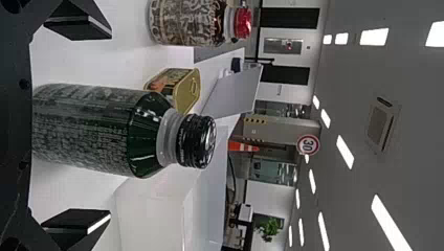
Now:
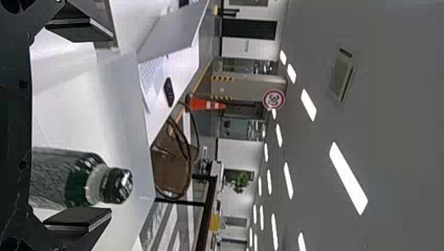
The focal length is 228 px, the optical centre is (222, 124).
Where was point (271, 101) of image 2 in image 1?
[305, 147]
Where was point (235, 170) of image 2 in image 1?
[263, 216]
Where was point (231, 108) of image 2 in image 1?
[261, 149]
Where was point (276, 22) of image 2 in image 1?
[309, 68]
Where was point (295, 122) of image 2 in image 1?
[331, 169]
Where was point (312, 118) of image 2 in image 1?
[349, 166]
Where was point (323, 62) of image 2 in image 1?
[359, 109]
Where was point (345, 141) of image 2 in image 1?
[388, 195]
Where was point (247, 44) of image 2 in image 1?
[280, 88]
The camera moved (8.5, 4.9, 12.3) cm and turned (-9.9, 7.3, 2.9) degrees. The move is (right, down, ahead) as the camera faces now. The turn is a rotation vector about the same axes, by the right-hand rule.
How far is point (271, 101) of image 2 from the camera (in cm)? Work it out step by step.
In image 1: (305, 147)
Lens distortion: small
With the camera's turn undone = (305, 147) rotated by (9.9, -7.3, -2.9) degrees = (273, 104)
Shift in y = 104 − 101 = 3 px, too small to triangulate
Depth by eye ≈ 484.6 cm
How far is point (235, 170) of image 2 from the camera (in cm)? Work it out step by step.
In image 1: (263, 216)
Lens distortion: small
With the camera's turn undone = (263, 216) rotated by (9.9, -7.3, -2.9) degrees = (235, 170)
Shift in x = 235 − 235 = 0 px, too small to triangulate
Depth by eye ≈ 1109.9 cm
